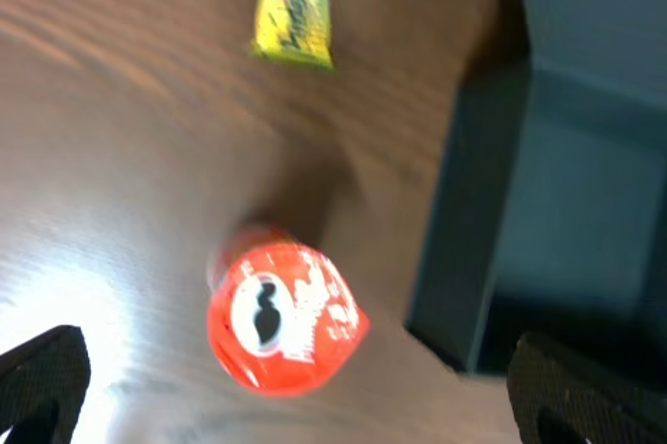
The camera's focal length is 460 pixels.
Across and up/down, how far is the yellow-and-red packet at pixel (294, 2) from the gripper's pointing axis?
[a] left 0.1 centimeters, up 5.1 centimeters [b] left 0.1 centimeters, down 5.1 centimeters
a

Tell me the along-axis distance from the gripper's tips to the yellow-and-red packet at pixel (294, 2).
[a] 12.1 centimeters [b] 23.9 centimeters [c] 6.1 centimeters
b

